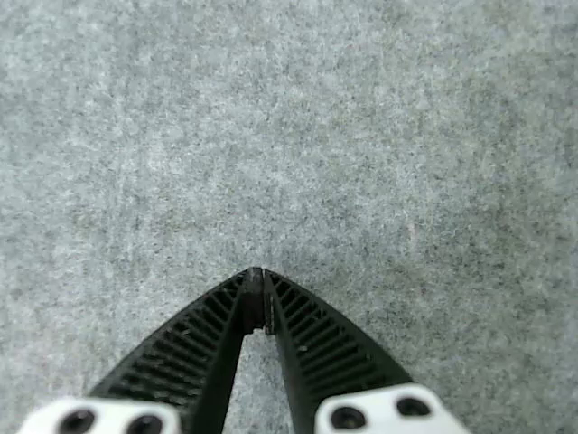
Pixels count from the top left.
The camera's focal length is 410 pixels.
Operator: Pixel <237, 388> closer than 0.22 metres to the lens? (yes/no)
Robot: yes
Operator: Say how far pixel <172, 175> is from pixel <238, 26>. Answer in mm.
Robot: That's roughly 56 millimetres.
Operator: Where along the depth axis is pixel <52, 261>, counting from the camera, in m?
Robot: Around 0.146 metres.
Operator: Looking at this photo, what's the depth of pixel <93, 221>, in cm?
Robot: Pixel <93, 221> sits about 14.4 centimetres away.
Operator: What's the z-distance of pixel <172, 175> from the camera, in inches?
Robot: Its depth is about 5.6 inches.
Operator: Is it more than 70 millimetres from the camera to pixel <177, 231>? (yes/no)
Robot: yes
